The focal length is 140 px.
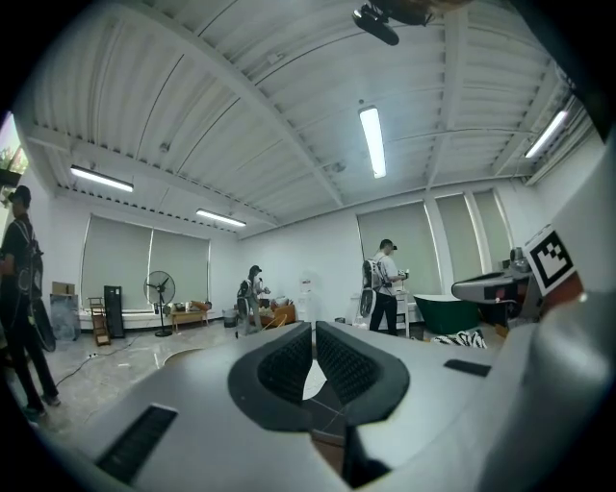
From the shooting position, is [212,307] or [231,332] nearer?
[231,332]

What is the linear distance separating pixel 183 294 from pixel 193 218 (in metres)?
2.075

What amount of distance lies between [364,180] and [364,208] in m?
0.757

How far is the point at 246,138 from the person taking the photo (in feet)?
4.762

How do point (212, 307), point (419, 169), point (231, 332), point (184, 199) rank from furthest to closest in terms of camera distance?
point (212, 307) → point (231, 332) → point (184, 199) → point (419, 169)

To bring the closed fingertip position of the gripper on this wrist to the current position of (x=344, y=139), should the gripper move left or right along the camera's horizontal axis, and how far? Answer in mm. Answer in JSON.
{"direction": "right", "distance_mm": 436}

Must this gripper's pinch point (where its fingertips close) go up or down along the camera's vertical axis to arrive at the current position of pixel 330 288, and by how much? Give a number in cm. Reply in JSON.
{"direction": "down", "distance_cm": 87.5}

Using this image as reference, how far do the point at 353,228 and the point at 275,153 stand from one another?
2.197 m

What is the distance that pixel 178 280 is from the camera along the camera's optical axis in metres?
3.015

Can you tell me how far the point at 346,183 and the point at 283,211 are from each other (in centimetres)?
170.8

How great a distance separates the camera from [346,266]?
10.259 ft

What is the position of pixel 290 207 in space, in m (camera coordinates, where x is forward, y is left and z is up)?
(3.348, 0.467, 0.975)

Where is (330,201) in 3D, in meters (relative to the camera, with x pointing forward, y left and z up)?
(3.211, -0.476, 1.073)

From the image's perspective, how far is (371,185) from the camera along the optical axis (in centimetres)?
267.5

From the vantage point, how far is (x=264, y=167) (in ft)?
6.581

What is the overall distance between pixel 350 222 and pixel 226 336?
12.147 feet

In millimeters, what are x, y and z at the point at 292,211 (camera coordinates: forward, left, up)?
(3592, 449, 918)

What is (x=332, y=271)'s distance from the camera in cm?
323.6

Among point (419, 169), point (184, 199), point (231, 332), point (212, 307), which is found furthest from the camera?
point (212, 307)

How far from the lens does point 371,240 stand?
9.971 feet

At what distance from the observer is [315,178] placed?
7.793ft

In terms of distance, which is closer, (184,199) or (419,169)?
(419,169)

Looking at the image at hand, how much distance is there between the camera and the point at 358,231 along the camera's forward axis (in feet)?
10.209

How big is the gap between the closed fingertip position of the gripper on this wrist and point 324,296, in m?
3.302

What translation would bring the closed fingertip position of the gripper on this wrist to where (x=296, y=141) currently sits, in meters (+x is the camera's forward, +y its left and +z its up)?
(1.322, 0.155, 1.270)

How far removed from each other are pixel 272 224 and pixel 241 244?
1777 mm

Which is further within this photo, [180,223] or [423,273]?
[180,223]
